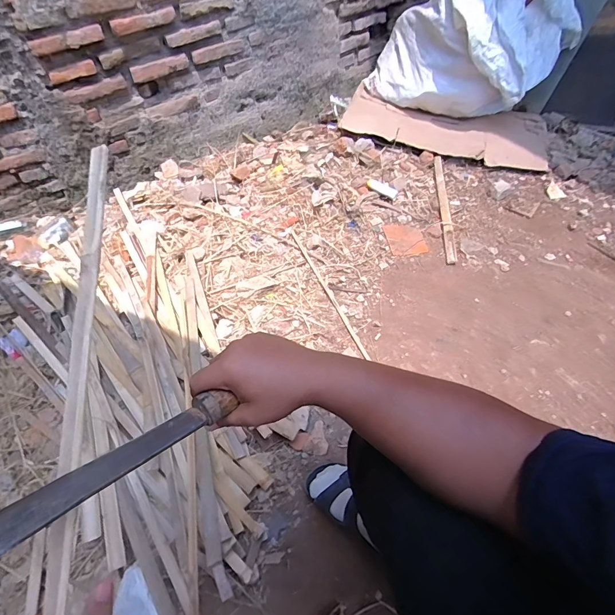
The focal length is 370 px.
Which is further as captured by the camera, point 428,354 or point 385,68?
point 385,68

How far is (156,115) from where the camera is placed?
4.491 ft

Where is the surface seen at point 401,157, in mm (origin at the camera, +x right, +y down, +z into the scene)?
(392, -627, 1543)

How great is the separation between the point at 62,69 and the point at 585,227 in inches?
71.28

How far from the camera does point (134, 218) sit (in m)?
1.288

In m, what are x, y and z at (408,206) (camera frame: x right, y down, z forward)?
(0.372, -0.372, 1.358)

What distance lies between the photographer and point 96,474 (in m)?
0.292

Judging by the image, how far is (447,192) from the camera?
4.614ft

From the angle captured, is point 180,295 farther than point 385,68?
No

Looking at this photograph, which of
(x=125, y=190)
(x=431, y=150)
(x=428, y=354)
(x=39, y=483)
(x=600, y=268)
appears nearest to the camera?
(x=39, y=483)

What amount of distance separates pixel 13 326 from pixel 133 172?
718mm

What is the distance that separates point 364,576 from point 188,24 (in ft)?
5.582

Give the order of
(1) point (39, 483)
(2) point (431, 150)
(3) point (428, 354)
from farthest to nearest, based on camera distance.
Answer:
(2) point (431, 150) → (3) point (428, 354) → (1) point (39, 483)

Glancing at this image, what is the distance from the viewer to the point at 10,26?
3.334ft

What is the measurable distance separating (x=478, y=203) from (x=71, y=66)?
4.703 ft

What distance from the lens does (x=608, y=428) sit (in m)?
0.851

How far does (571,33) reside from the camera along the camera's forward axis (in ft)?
4.962

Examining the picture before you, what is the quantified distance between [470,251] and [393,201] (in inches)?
13.28

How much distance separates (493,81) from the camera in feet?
4.785

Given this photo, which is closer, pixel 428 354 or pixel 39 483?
pixel 39 483

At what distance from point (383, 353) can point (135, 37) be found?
1293 millimetres

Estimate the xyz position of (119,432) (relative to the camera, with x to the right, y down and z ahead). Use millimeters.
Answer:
(-417, 277, 820)

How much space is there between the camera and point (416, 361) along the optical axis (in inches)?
38.62
